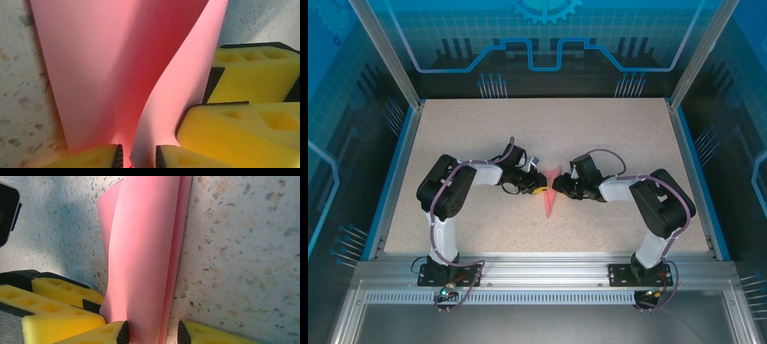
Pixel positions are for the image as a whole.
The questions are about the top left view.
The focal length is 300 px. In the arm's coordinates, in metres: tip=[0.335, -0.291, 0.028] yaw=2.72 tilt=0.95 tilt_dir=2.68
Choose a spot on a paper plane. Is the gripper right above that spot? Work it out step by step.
Paper plane: pixel (120, 4)
Spot straight below the gripper: (139, 159)
Error right in the picture ≈ 0.006 m (measured parallel to the ground, though from here the point appears left of the landing spot)
Error up in the picture ≈ 0.048 m
Picture right, in the arm's axes = (cos(yaw), sin(yaw)) = (cos(2.72), sin(2.72)) = (-0.912, 0.409)
Picture up, in the arm's axes = (-sin(yaw), cos(yaw)) = (-0.409, -0.912)
Move = error right × picture right + error up × picture up = 0.006 × (-0.912, 0.409) + 0.048 × (-0.409, -0.912) = (-0.025, -0.041) m
Goal = tip + move = (0.335, -0.291) + (-0.025, -0.041) = (0.310, -0.332) m
Distance to move = √((-0.025)² + (-0.041)²) = 0.048 m
Lined up (within 0.02 m)? 0.048 ≥ 0.02, so no
